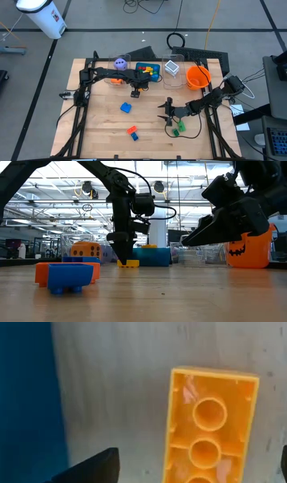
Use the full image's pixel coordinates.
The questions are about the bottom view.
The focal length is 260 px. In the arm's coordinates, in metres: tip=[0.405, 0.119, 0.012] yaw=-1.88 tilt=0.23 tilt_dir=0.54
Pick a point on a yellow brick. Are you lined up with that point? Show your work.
Yellow brick: pixel (207, 459)
Going straight down, the gripper lands at: (199, 454)
Error right in the image ≈ 0.004 m
Error up in the image ≈ 0.001 m
Image right, in the arm's axes = (cos(yaw), sin(yaw)) = (cos(-1.88), sin(-1.88)) = (-0.304, -0.953)
Image up, in the arm's axes = (-sin(yaw), cos(yaw)) = (0.953, -0.304)
Move = error right * image right + error up * image up = 0.004 * (-0.304, -0.953) + 0.001 * (0.953, -0.304) = (0.000, -0.004) m
New position = tip + move = (0.405, 0.119) + (0.000, -0.004) = (0.405, 0.115) m
Length of the move = sqrt(0.000^2 + (-0.004)^2) = 0.004 m
Lined up (within 0.02 m)? 0.004 < 0.02, so yes
